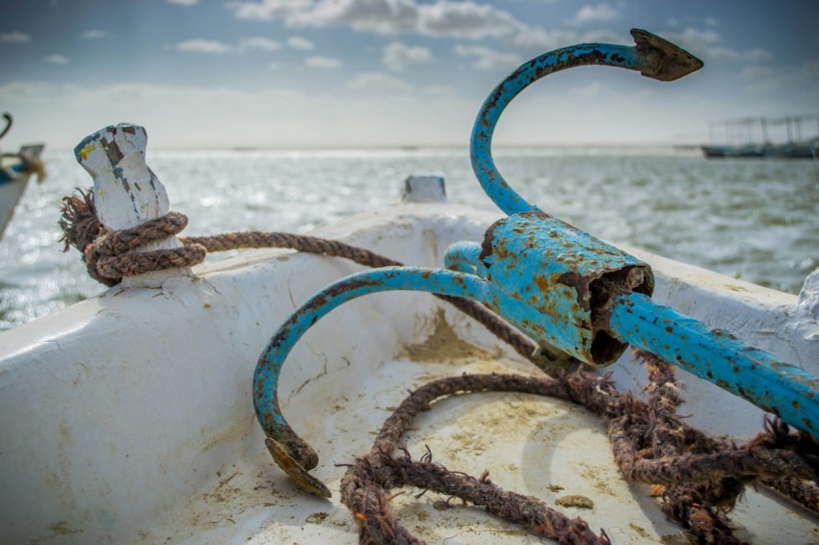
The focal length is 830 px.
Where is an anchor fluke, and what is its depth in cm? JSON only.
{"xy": [663, 57], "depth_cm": 82.2}
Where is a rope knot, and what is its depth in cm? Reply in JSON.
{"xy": [123, 243], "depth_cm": 90.7}
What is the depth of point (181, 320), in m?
0.910
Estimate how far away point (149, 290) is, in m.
0.926
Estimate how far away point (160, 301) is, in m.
0.908
